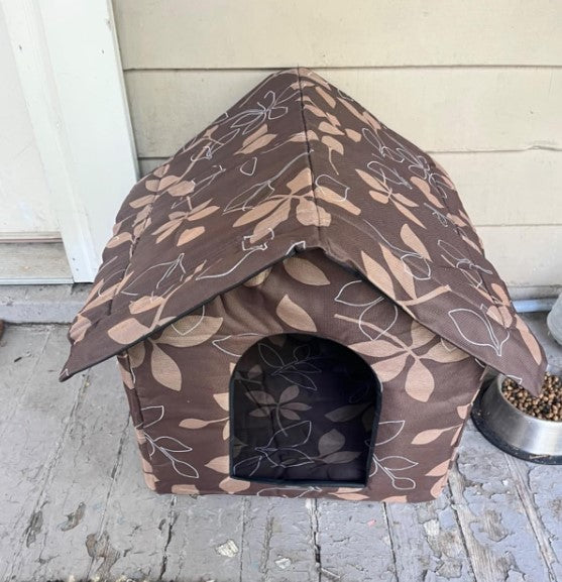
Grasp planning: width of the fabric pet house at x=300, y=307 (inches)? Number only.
17.8
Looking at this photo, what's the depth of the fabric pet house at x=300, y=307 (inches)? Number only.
34.8
